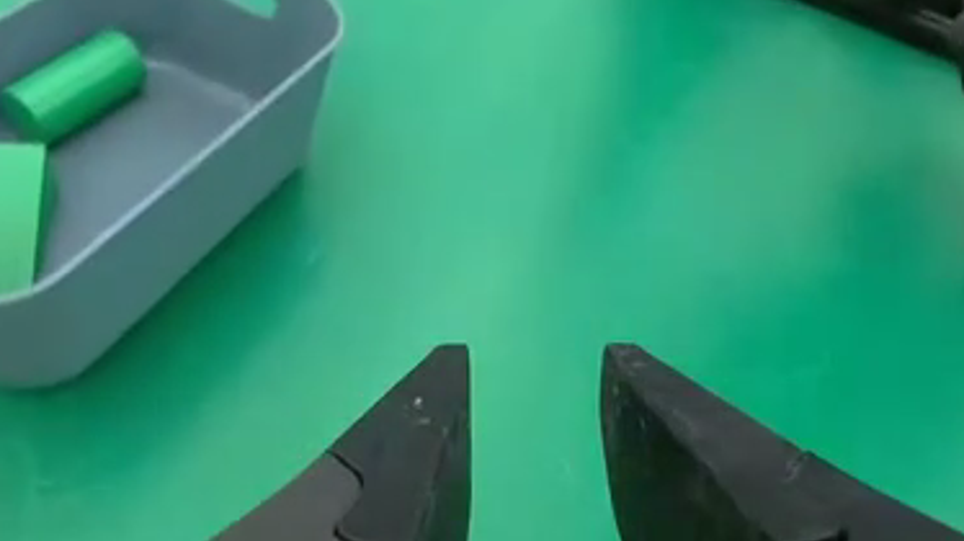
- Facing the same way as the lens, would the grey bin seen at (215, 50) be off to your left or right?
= left
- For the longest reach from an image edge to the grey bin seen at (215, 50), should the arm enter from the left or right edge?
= right
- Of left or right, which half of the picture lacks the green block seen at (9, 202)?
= right
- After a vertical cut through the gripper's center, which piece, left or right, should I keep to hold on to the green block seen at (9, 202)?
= left
